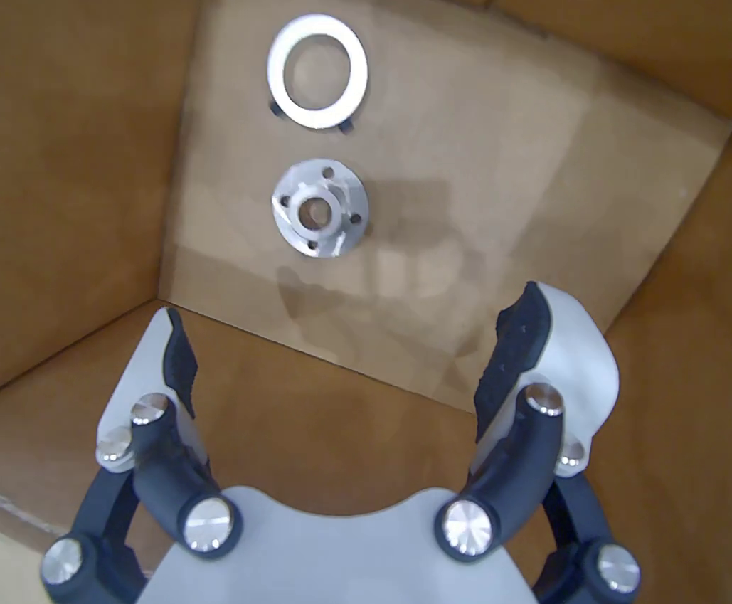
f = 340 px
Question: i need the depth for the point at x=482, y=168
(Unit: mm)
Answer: 182 mm.

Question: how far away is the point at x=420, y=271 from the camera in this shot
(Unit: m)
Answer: 0.207 m.

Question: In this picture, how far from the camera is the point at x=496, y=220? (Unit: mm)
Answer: 192 mm.

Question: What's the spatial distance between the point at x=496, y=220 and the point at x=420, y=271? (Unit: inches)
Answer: 2.0 in.

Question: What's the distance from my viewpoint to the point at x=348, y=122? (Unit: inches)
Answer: 6.8 in.

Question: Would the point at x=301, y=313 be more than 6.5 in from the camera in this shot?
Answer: Yes.

